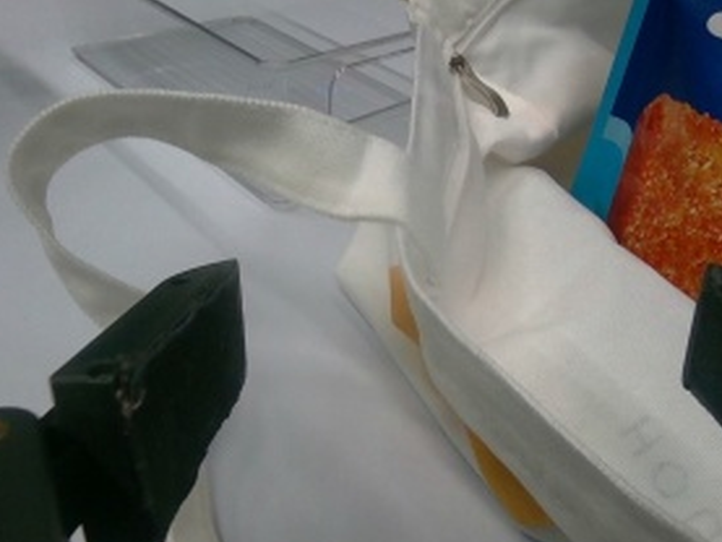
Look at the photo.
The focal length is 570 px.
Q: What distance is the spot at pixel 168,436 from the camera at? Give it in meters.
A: Roughly 0.071 m from the viewpoint.
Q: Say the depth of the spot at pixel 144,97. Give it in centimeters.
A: 14.2 cm, roughly.
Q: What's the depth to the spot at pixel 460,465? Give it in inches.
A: Estimated at 7.6 in.
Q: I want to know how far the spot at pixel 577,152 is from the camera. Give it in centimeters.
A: It's 23.7 cm away.
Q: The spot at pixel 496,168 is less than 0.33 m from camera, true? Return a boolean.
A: True
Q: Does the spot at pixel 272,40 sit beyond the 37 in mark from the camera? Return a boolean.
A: False
